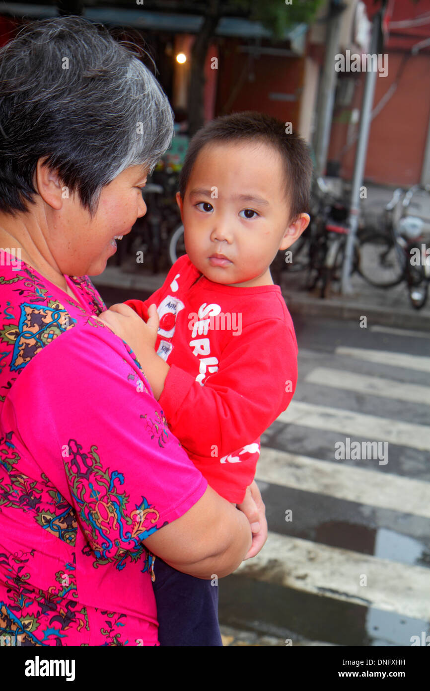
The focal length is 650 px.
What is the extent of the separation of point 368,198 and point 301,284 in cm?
1270

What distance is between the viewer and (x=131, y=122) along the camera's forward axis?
1232mm

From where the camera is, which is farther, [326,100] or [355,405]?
[326,100]

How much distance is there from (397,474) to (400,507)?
0.44m

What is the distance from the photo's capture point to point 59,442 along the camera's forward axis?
108cm

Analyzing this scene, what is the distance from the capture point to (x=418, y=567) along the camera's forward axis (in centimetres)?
357

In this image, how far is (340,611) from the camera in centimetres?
320

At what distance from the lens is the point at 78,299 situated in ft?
4.62

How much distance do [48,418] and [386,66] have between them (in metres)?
26.0

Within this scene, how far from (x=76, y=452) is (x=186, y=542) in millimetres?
290

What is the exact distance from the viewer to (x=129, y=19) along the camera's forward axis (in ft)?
42.2

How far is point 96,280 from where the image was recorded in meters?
8.66

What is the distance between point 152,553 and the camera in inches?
54.8

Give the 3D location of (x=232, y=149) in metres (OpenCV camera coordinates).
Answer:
(0.04, -0.47, 1.58)

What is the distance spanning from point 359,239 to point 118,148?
866 cm

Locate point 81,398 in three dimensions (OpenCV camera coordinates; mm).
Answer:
(-217, 86, 1061)

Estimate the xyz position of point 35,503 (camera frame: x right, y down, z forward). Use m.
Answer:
(-0.31, 0.27, 1.13)

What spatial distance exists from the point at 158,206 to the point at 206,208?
8060 mm

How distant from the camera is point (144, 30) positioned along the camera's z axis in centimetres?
1396
